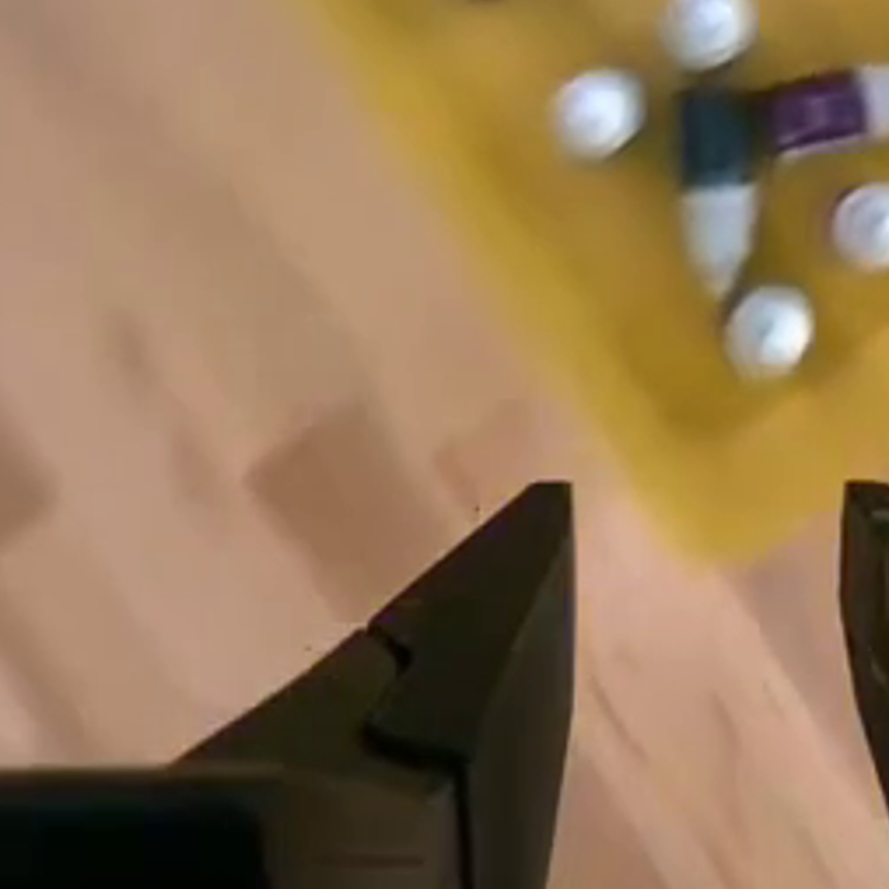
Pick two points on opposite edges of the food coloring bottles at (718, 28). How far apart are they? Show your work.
Physical size: about 2.0 cm
Edge pixels: (663, 28), (754, 28)
Size in the image = 754 - 663 = 91 px
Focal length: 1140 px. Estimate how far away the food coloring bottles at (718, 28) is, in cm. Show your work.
Distance = focal length * physical size / size in the image = 1140 * 2.0 / 91 = 25.1 cm
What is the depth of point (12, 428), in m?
0.296
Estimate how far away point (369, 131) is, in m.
0.284
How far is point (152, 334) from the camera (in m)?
0.292
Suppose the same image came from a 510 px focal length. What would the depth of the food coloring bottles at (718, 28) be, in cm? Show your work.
Distance = focal length * physical size / size in the image = 510 * 2.0 / 91 = 11.2 cm
